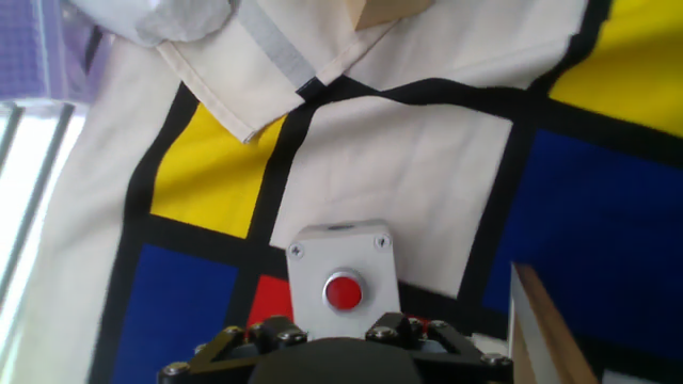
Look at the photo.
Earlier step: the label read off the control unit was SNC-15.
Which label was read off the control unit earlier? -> SNC-15
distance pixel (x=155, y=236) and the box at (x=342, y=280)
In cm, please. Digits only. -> 18.6
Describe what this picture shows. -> A black gripper is positioned by a pale box with a round push button, on a cloth patterned with coloured blocks and black lines.
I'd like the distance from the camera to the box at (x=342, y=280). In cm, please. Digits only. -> 32.0
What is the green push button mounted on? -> The button is red, on a pale box.
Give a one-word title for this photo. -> Button
